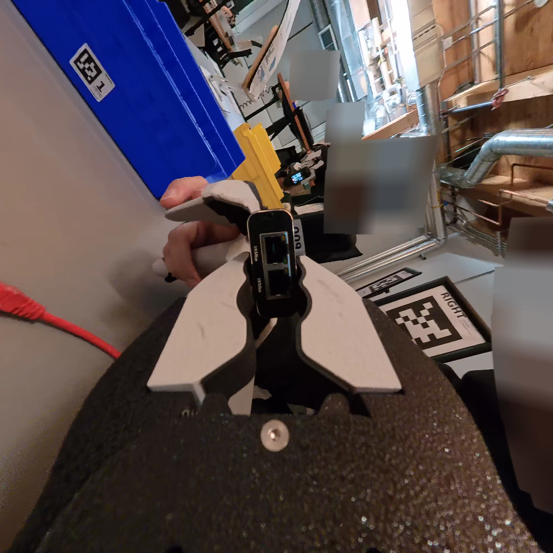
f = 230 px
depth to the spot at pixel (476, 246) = 138 inches
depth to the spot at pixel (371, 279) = 164 inches
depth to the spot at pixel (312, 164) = 42 inches
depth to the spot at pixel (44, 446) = 5 inches
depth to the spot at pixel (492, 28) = 103 inches
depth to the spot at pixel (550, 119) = 95 inches
